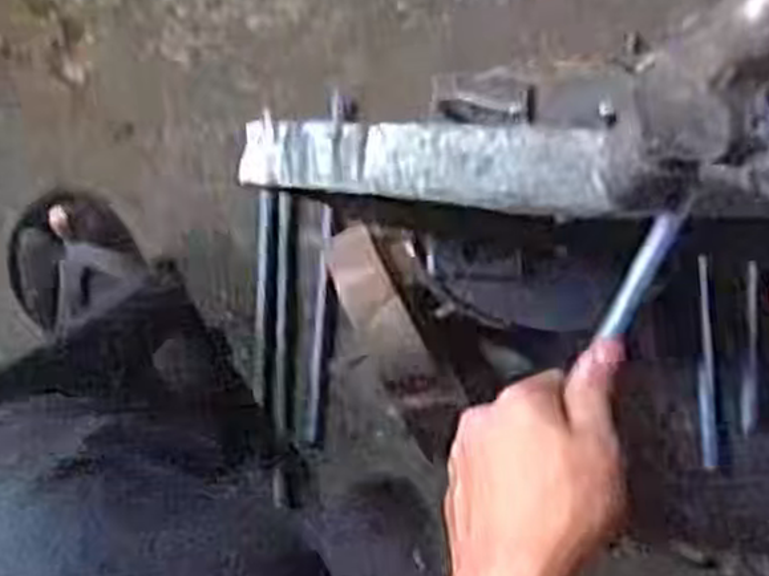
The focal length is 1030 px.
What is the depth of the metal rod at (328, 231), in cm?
89.0
